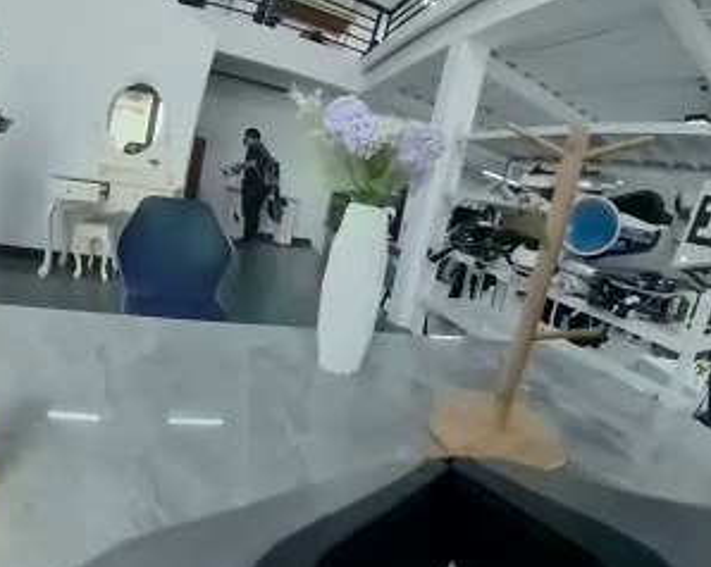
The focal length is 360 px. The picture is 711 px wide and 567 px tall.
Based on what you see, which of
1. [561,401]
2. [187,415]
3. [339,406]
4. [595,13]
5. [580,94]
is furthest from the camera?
[580,94]

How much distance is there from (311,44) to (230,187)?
7.130 ft

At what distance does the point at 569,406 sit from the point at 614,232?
26.6cm

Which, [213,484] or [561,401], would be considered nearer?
[213,484]

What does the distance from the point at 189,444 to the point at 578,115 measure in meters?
4.652

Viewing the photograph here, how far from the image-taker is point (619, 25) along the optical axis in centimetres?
173.4

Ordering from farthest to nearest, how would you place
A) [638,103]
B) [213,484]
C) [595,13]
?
[638,103] > [595,13] > [213,484]

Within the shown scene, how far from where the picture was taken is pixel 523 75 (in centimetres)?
306.4

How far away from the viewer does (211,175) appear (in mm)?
4856

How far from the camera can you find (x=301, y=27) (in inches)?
172.49

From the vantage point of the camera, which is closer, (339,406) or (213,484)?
(213,484)

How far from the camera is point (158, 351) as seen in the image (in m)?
0.426

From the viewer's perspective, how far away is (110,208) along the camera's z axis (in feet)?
8.396

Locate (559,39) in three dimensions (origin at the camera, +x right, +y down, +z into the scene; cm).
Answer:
(152.6, -199.8, 224.0)

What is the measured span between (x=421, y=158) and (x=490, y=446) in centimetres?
31.3

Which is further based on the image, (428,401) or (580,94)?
(580,94)

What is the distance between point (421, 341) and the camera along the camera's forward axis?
2.065 ft

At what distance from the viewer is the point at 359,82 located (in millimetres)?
4515

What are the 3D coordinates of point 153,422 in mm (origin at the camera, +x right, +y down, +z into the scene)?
(-182, 120, 301)

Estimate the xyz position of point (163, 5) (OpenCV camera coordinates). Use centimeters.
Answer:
(-168.5, -223.2, 248.6)

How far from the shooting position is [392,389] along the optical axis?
1.438 feet

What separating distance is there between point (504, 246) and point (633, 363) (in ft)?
4.348

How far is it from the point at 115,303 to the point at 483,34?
10.247 ft
